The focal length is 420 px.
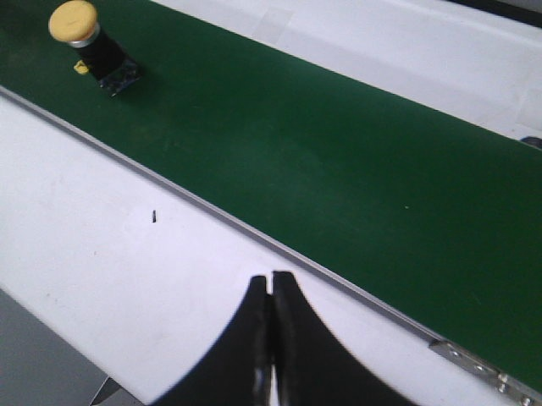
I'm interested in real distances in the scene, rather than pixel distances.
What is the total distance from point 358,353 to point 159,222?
0.697ft

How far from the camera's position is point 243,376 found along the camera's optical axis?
2.70 inches

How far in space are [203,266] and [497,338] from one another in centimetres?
23.4

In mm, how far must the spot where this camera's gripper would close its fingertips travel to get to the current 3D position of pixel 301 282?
248

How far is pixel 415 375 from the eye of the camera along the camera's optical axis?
0.317m

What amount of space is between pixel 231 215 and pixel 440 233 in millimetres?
149

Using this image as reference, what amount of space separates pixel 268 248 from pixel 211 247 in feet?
0.174

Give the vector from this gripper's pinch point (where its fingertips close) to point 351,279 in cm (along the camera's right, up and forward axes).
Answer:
(5.3, -2.7, 16.7)

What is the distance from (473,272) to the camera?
27.3 cm

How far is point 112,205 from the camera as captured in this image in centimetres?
41.5

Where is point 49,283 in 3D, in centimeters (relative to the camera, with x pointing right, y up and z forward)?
(-20.5, -8.5, 39.5)

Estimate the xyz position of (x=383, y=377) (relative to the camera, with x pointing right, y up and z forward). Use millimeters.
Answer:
(87, -140, 320)

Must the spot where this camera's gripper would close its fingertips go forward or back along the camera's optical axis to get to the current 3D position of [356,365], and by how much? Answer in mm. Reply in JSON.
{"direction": "back", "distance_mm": 45}

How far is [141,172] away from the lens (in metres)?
0.424

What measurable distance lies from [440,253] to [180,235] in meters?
0.227

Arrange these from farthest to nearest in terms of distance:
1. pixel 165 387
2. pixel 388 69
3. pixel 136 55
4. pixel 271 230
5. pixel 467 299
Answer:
pixel 388 69 > pixel 136 55 > pixel 165 387 > pixel 271 230 > pixel 467 299

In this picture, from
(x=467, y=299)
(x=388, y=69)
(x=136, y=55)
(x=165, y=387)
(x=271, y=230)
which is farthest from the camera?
(x=388, y=69)

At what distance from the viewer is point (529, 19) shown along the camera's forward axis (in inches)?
16.23

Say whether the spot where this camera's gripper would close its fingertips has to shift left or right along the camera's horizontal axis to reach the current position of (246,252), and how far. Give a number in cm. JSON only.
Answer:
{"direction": "left", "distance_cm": 2.3}

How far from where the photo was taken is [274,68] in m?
0.356

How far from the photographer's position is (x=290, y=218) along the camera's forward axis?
30.6 centimetres

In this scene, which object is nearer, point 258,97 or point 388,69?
point 258,97

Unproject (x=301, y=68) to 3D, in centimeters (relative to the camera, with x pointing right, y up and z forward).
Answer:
(2.8, 10.5, 35.1)

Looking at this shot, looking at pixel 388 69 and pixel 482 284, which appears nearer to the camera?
pixel 482 284

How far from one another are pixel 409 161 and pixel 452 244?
0.066 m

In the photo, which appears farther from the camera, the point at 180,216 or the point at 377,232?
the point at 180,216

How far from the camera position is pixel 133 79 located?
371 mm
